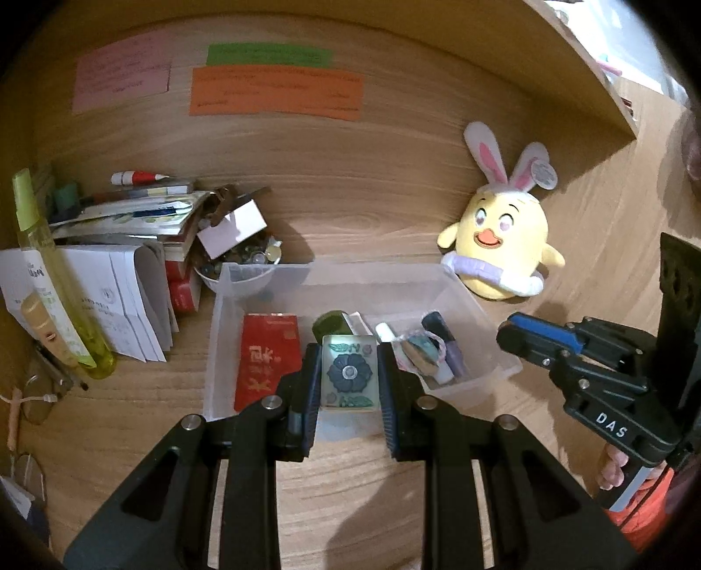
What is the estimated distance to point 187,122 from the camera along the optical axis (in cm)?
23.0

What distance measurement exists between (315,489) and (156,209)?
27.4cm

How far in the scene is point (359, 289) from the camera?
1.005 feet

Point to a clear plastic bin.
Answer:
(228, 315)

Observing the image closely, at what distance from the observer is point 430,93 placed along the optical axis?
29.5 centimetres

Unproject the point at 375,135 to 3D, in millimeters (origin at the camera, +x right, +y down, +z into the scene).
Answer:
(34, -197, 319)

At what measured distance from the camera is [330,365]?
119 millimetres

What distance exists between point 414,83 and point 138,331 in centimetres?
43.1

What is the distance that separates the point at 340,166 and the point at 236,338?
24.8 centimetres

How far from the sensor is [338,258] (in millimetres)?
425

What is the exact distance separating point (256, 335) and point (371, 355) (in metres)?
0.153

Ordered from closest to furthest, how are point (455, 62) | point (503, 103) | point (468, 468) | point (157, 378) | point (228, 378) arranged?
point (468, 468) < point (228, 378) < point (157, 378) < point (455, 62) < point (503, 103)

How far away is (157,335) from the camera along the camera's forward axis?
8.12 inches

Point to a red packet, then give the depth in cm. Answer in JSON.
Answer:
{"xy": [264, 358], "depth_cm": 21.9}

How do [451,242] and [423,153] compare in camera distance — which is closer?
[423,153]

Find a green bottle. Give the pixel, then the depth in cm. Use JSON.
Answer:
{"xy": [328, 322], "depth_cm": 25.4}

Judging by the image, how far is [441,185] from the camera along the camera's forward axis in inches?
15.72

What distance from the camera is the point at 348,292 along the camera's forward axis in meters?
0.306

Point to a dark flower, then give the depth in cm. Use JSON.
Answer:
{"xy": [349, 372], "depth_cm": 11.7}

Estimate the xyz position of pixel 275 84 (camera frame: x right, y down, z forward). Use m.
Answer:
(-0.086, -0.229, 0.240)

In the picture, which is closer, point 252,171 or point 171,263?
point 171,263

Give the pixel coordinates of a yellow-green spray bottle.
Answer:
(56, 281)
